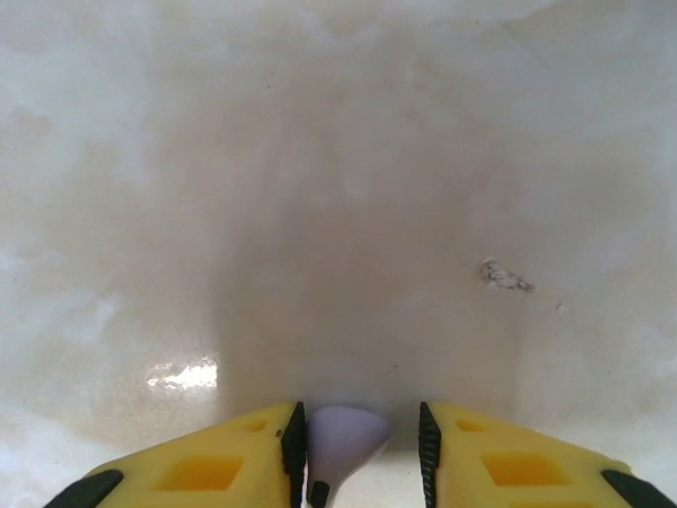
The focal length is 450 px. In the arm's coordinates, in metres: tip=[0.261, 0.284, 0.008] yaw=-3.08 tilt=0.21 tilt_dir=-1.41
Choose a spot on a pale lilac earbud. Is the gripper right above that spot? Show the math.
Pale lilac earbud: pixel (344, 432)
Where the gripper would land: (364, 424)
Gap right in the image ~ -0.004 m
Gap up in the image ~ 0.001 m
Image right, in the arm's axes = (cos(yaw), sin(yaw)) = (cos(-3.08), sin(-3.08)) = (-0.998, -0.062)
Image up, in the arm's axes = (-sin(yaw), cos(yaw)) = (0.062, -0.998)
Move = gap right * image right + gap up * image up = -0.004 * (-0.998, -0.062) + 0.001 * (0.062, -0.998) = (0.004, -0.001) m
Goal = tip + move = (0.261, 0.284) + (0.004, -0.001) = (0.265, 0.283) m
Length of the move = sqrt(0.004**2 + (-0.001)**2) = 0.004 m
Lined up (within 0.02 m)? 0.004 < 0.02, so yes
